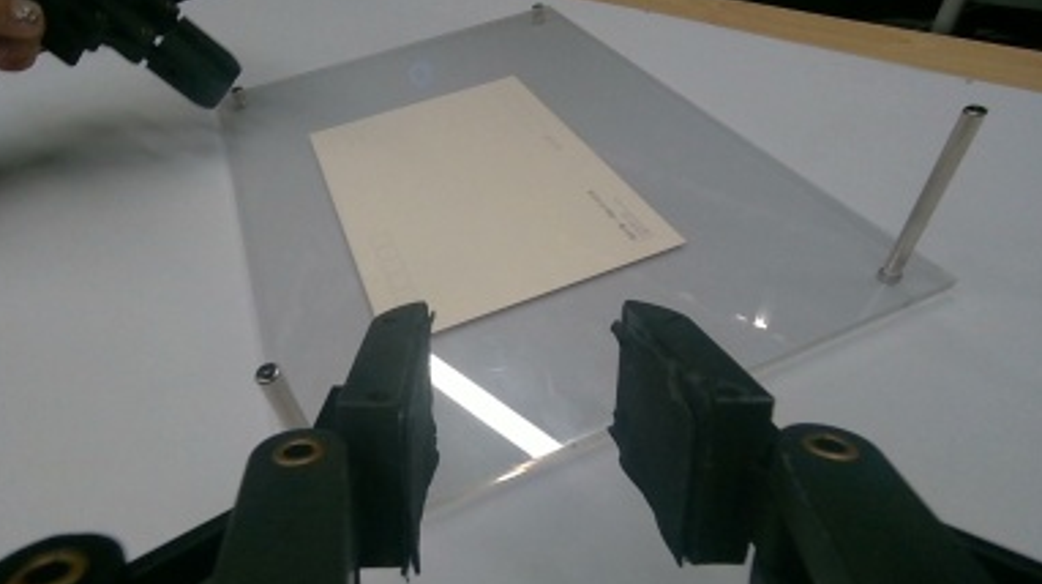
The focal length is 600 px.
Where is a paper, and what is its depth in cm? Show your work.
Location: (489, 214)
Opposite edges: (350, 241), (594, 155)
Size in the image = sqrt((594 - 350)**2 + (241 - 155)**2) = 259 px
Real size ~ 13.2 cm
Distance from the camera = focal length * real size / size in the image = 600 * 13.2 / 259 = 30.6 cm
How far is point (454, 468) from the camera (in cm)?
19.3
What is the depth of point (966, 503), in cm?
16.8
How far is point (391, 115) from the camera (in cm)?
35.6
